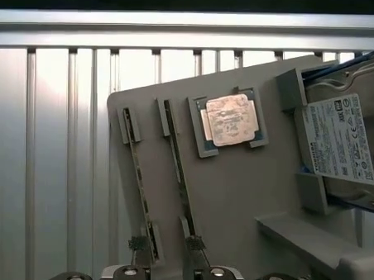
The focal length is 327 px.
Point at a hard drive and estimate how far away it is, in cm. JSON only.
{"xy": [360, 141], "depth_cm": 21.7}
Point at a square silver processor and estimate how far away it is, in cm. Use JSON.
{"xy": [230, 119], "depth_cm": 29.2}
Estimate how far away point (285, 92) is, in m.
0.296
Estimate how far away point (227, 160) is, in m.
0.305
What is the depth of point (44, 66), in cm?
31.1
